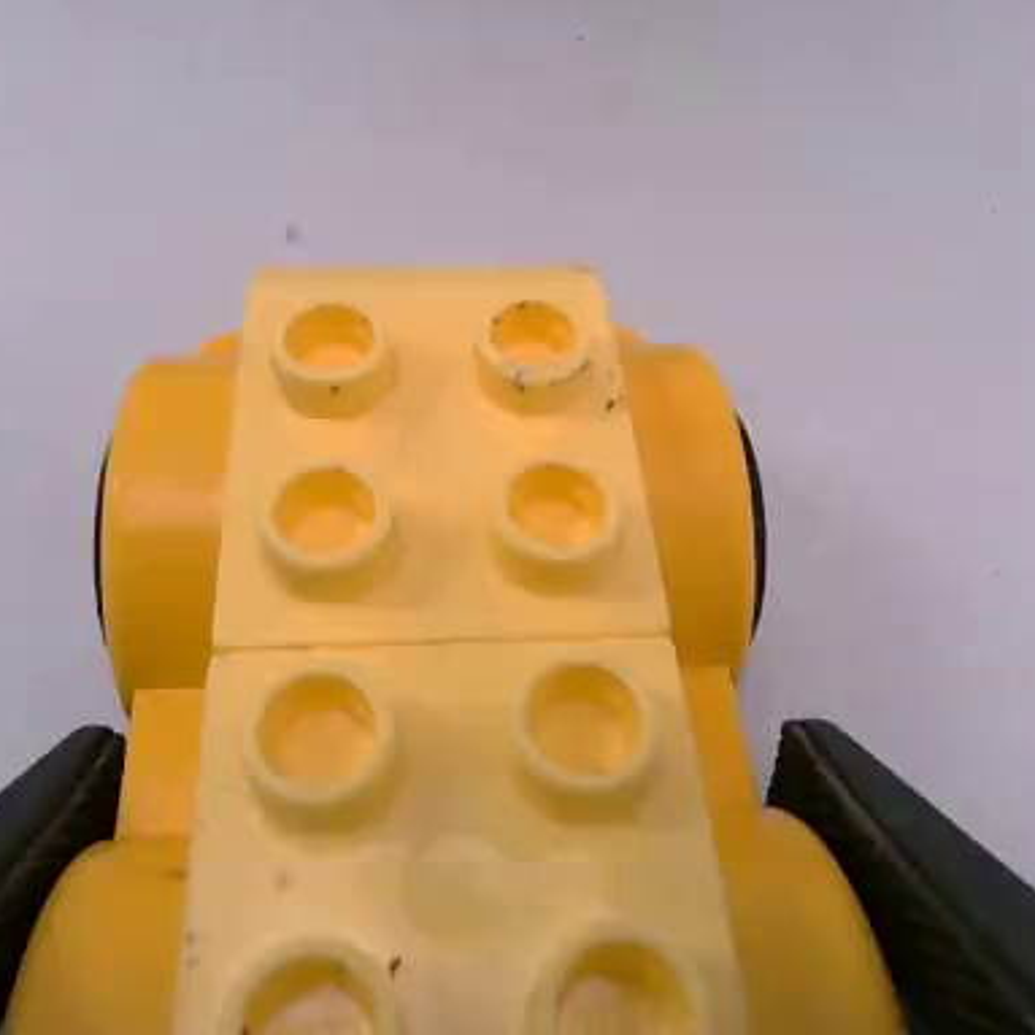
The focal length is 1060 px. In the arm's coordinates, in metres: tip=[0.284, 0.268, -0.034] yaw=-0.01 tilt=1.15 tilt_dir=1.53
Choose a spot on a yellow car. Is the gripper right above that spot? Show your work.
Yellow car: pixel (466, 630)
Going straight down, the gripper lands at: (470, 787)
Offset right in the picture ≈ -0.002 m
Offset up in the picture ≈ 0.000 m
Picture right, in the arm's axes = (cos(yaw), sin(yaw)) = (cos(-0.01), sin(-0.01)) = (1.000, -0.010)
Picture up, in the arm's axes = (-sin(yaw), cos(yaw)) = (0.010, 1.000)
Move = offset right · picture right + offset up · picture up = -0.002 · (1.000, -0.010) + 0.000 · (0.010, 1.000) = (-0.002, 0.000) m
Goal = tip + move = (0.284, 0.268) + (-0.002, 0.000) = (0.282, 0.268) m
Distance to move = √((-0.002)² + 0.000²) = 0.002 m
Lined up (within 0.02 m)? 0.002 < 0.02, so yes
